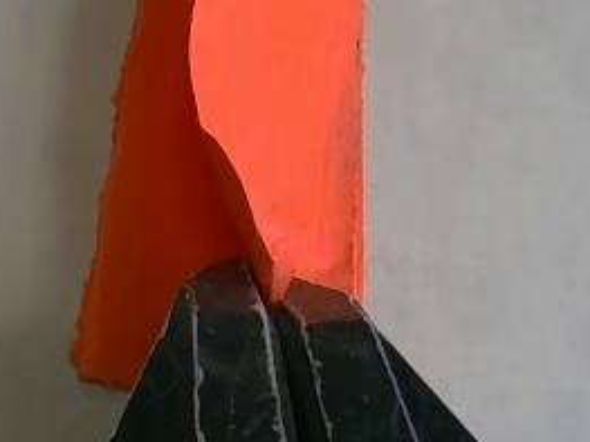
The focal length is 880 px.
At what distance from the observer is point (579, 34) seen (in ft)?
0.555

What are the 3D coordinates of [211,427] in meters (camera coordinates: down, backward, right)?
(0.016, -0.067, -0.006)

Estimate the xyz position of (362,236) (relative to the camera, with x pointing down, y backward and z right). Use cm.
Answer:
(0.2, -11.9, 0.9)

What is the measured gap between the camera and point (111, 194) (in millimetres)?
107

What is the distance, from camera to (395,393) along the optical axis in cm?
7.3

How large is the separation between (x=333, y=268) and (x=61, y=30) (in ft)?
0.157

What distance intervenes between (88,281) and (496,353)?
0.058 m

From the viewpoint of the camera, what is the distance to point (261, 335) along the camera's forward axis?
81 millimetres

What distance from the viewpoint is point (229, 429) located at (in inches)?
2.64

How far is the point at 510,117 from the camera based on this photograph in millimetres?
149

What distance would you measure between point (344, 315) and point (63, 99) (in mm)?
48

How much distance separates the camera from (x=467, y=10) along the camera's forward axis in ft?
0.511

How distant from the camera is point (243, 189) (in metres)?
0.109

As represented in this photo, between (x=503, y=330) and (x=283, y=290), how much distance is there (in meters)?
0.042

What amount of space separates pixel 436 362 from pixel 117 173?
0.048m

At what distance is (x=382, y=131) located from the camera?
132 millimetres

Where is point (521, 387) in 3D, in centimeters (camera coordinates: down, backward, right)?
(2.3, -12.4, 3.0)
